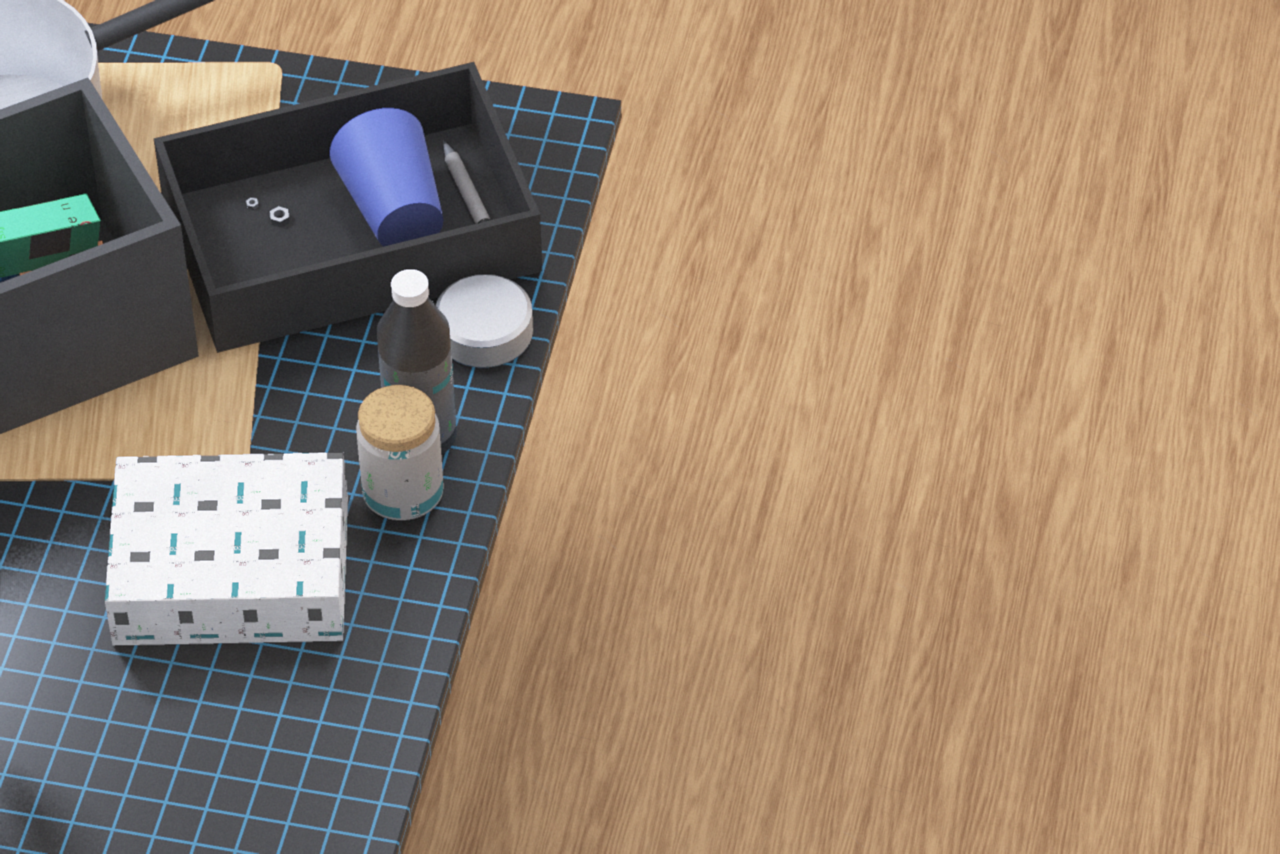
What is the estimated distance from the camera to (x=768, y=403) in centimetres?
455.9

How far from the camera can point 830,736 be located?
4.269 metres

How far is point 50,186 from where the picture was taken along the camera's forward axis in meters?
3.665

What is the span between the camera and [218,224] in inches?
146.56

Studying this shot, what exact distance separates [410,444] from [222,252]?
36.7cm

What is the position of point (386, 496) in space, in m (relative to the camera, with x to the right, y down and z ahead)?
(-0.214, 0.059, 3.479)

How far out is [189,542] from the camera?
341.7 centimetres

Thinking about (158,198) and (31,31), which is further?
(31,31)

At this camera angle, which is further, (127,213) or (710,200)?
(710,200)

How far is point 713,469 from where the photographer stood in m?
4.499

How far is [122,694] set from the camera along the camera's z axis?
11.132 ft

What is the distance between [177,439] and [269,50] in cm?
48.0

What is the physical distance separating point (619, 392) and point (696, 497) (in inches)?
6.77

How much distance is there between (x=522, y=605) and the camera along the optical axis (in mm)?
4382

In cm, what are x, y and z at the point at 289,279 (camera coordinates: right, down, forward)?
(-30.5, -12.8, 358.7)

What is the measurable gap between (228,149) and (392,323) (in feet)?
1.200

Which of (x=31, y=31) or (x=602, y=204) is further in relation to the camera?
(x=602, y=204)
